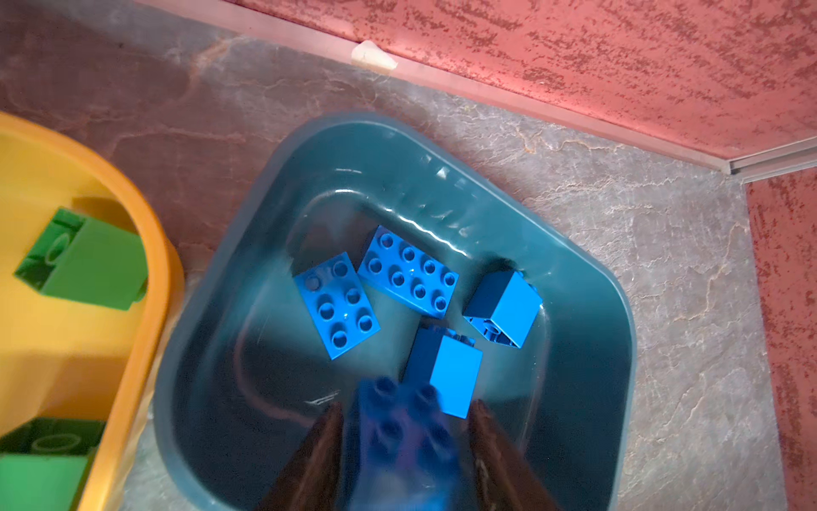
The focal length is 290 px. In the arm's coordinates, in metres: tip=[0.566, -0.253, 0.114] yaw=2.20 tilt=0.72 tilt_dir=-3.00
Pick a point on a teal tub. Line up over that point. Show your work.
Teal tub: pixel (587, 310)
Spot straight below the gripper: (345, 365)
Gap right in the image ≈ 0.169 m
Gap up in the image ≈ 0.029 m
Image right, in the arm's axes = (cos(yaw), sin(yaw)) = (cos(2.20), sin(2.20)) = (-0.589, 0.808)
Image up, in the arm's axes = (-sin(yaw), cos(yaw)) = (-0.808, -0.589)
Move = gap right * image right + gap up * image up = 0.169 * (-0.589, 0.808) + 0.029 * (-0.808, -0.589) = (-0.123, 0.119) m
New position = tip + move = (0.566, -0.253) + (-0.123, 0.119) = (0.443, -0.134) m
Distance to move = sqrt((-0.123)^2 + 0.119^2) = 0.171 m
Lined up to begin with (within 0.02 m)? 0.171 >= 0.02, so no
